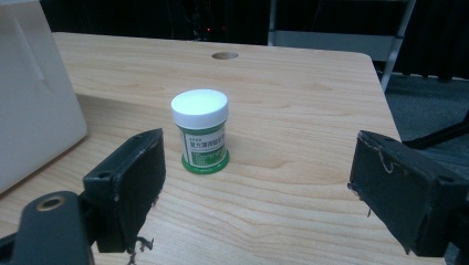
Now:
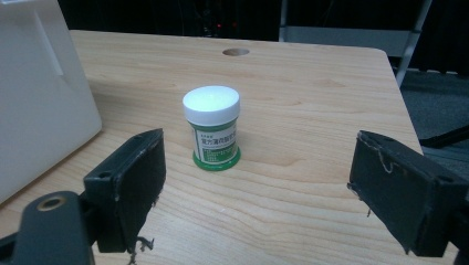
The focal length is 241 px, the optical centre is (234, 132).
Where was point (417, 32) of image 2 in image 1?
[400, 37]
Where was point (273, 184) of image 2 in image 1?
[262, 187]
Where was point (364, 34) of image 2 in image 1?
[350, 39]
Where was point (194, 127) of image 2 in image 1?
[182, 130]
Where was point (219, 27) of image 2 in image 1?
[209, 30]
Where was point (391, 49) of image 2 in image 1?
[375, 53]
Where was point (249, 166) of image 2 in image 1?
[238, 168]
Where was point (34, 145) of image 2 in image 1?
[16, 150]
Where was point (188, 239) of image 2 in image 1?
[176, 243]
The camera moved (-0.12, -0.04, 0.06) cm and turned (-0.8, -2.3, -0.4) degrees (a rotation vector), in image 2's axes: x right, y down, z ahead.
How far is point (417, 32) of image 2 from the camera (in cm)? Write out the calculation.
Match in image 1: (400, 37)
Lens distortion: small
Without the rotation = (400, 37) rotated by (0.8, 2.3, 0.4) degrees = (416, 31)
Shift in x = 416 - 417 = -1 px, too small to triangulate
Depth by eye ≈ 134.6 cm
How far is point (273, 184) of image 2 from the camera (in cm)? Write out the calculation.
Match in image 1: (262, 187)
Lens distortion: small
Without the rotation = (262, 187) rotated by (0.8, 2.3, 0.4) degrees = (271, 184)
Shift in x = 271 - 273 = -2 px, too small to triangulate
Depth by eye ≈ 17.5 cm
